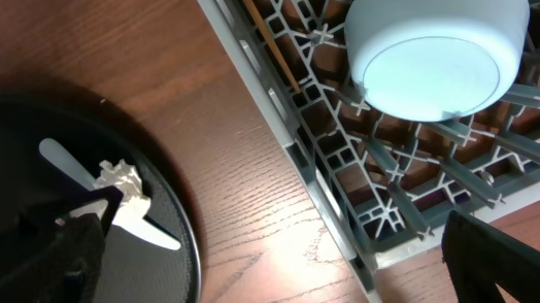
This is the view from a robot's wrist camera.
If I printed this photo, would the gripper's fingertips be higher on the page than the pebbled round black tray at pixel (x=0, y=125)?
no
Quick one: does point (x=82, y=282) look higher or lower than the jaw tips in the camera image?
lower
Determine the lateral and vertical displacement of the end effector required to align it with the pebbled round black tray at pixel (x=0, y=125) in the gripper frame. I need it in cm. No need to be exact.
left: 28 cm and down: 7 cm
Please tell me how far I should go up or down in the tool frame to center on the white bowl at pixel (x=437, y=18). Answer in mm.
up: 45 mm
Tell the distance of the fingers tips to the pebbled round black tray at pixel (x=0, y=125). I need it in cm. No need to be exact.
37 cm
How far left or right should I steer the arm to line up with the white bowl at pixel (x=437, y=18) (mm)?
right: 90 mm
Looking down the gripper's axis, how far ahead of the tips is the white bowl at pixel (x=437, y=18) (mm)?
119 mm
